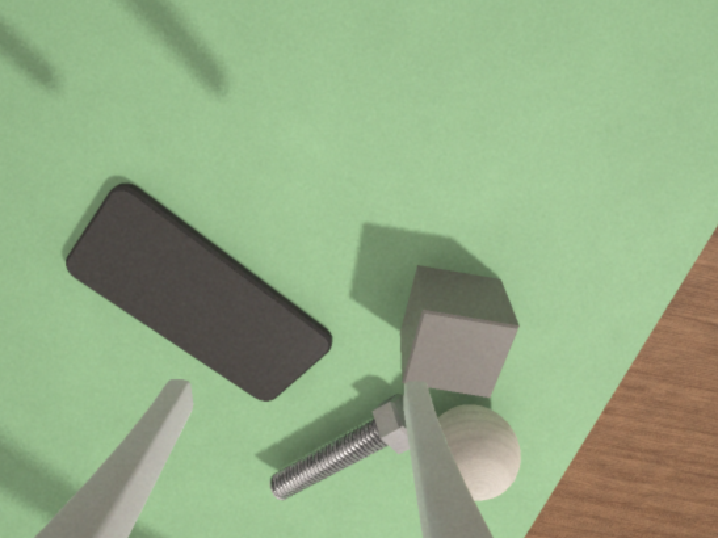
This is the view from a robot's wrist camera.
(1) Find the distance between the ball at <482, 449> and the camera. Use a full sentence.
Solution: From the lens, the ball at <482, 449> is about 286 millimeters away.
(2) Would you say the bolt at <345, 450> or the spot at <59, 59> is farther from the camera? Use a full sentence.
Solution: Of the pair the bolt at <345, 450> and the spot at <59, 59>, the one farther out is the bolt at <345, 450>.
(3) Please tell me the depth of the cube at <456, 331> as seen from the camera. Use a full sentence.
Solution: By my estimate, the cube at <456, 331> is 245 millimeters from the camera.
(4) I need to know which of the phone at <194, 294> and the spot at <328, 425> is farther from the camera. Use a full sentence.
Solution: From the camera's viewpoint, the farther of the phone at <194, 294> and the spot at <328, 425> is the spot at <328, 425>.
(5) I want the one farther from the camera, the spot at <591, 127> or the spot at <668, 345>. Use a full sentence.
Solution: Checking the spot at <591, 127> against the spot at <668, 345>, the farther from the camera turns out to be the spot at <668, 345>.
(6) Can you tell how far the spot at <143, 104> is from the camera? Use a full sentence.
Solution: The estimated depth of the spot at <143, 104> from the camera is 247 millimeters.
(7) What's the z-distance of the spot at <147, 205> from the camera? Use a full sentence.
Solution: The spot at <147, 205> has a depth from the camera of 264 millimeters.
